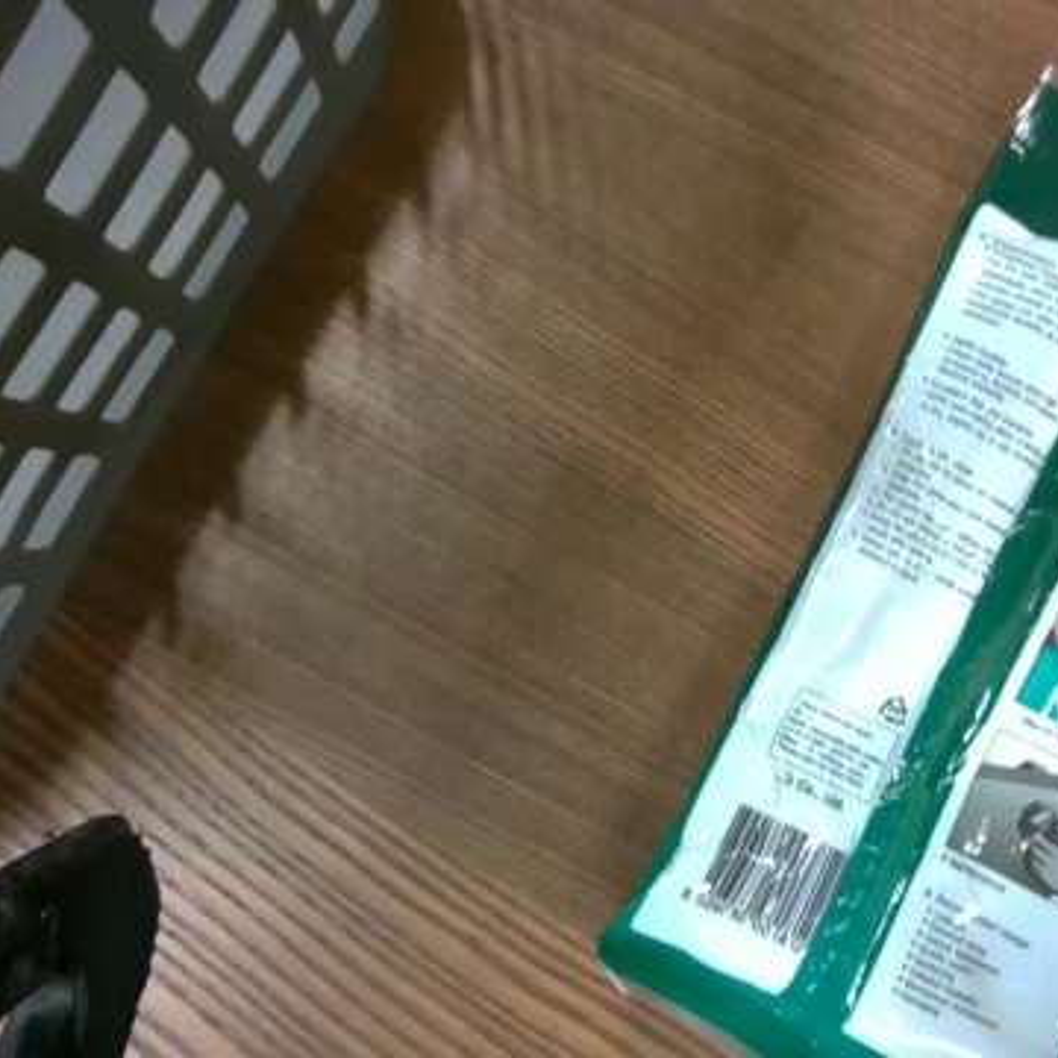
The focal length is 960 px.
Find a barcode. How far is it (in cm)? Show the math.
Location: (774, 877)
Edges: (719, 853), (825, 903)
Size in the image = sqrt((825 - 719)^2 + (903 - 853)^2) = 117 px
Physical size: about 3.4 cm
Depth = focal length * physical size / size in the image = 960 * 3.4 / 117 = 27.9 cm
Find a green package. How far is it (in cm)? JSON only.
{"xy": [871, 912], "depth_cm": 27.0}
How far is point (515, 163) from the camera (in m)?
0.295
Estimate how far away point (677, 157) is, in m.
0.297
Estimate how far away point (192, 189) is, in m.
0.207
